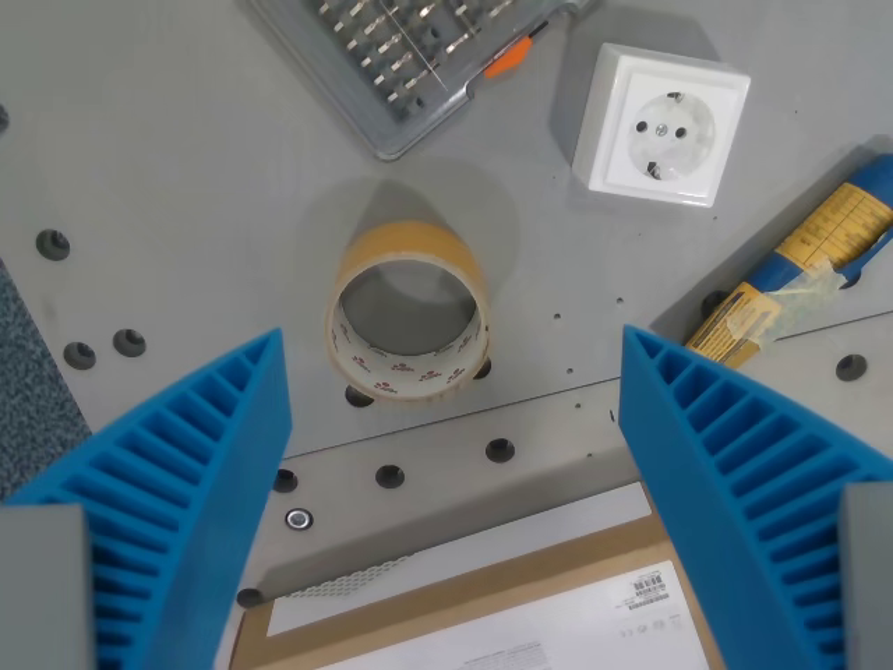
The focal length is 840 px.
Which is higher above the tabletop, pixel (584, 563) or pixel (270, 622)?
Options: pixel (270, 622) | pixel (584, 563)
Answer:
pixel (584, 563)
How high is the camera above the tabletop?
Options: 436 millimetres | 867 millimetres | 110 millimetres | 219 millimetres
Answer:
436 millimetres
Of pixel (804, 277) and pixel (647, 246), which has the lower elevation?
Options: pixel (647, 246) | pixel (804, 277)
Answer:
pixel (647, 246)
